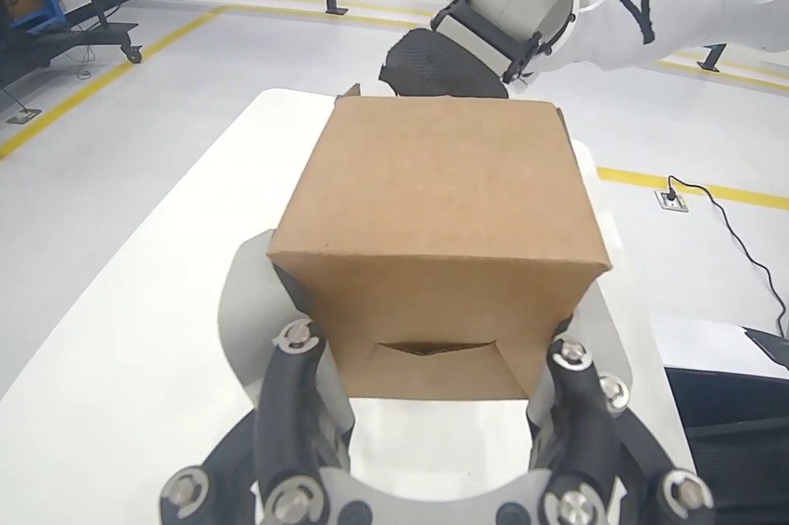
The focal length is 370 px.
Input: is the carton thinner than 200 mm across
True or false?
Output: true
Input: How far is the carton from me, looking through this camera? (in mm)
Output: 97
